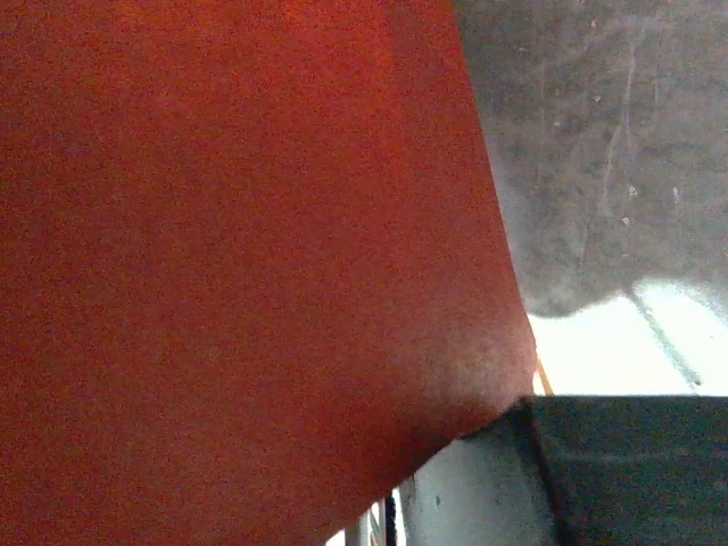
In the real scene, point (610, 150) and point (658, 33) are separated by 3 cm, point to point.
Relative to the camera, point (497, 127) sits at a depth of 18 cm.
Relative to point (610, 150), point (543, 331) is further back by 8 cm.
Of point (651, 60) and point (581, 476), the more remote from the camera is point (651, 60).
The z-distance from the camera to point (658, 33) is 10 cm.
Point (648, 63) has a depth from the camera of 11 cm.
Point (651, 60) and point (543, 331) are 12 cm apart.
